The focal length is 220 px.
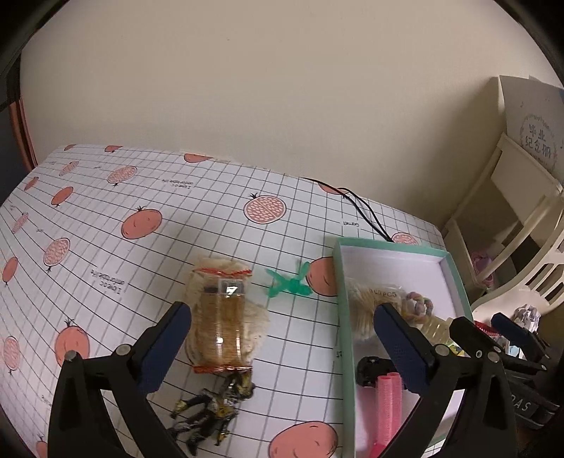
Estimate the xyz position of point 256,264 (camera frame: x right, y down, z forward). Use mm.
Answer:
(-31, 29, 272)

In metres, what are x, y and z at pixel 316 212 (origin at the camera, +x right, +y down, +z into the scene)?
(0.058, -0.049, 0.353)

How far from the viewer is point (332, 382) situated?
191 millimetres

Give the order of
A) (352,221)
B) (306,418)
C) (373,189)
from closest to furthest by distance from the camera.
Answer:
(306,418) < (352,221) < (373,189)

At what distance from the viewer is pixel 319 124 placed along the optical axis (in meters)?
0.39

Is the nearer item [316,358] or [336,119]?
[316,358]

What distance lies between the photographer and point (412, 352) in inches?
2.54

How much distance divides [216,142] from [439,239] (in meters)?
0.55

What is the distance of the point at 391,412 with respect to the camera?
5.42 inches

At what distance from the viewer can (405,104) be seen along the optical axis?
12.02 inches

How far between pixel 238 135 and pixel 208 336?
1.385ft

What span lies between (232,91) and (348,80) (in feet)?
0.77

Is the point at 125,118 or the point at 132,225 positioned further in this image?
the point at 125,118

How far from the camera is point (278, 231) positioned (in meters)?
0.31

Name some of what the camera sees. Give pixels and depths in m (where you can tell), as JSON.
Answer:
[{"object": "wrapped cracker pack", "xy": [222, 317], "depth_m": 0.173}, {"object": "teal-rimmed white box", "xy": [339, 282], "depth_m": 0.255}, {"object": "black cable", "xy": [360, 212]}, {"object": "pink roller", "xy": [386, 405], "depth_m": 0.143}]

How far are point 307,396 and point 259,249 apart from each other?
192 mm

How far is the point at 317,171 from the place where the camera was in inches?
18.39

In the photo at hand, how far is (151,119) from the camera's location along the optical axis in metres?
0.43
